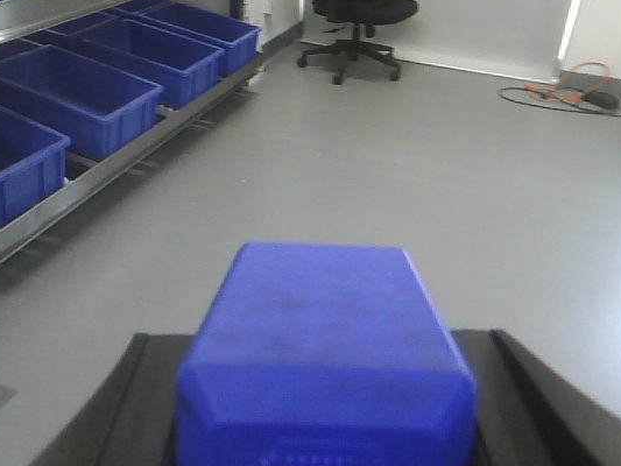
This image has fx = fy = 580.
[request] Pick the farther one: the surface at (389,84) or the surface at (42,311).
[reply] The surface at (389,84).
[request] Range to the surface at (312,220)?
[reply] 2.04 metres.
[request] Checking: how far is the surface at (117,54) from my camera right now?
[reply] 2.21 metres.
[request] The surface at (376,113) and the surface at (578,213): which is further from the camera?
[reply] The surface at (376,113).
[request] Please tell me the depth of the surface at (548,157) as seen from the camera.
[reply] 2.55 metres.
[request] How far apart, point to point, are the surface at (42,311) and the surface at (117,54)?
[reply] 1.09 metres.
